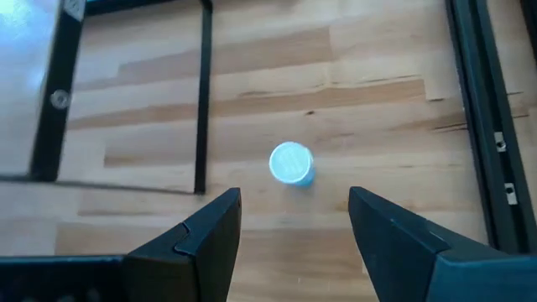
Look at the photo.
How wide is the white-capped bottle seen at x=292, y=164, for grasping purposes (millimeters)? Roughly is fine.
28 millimetres.
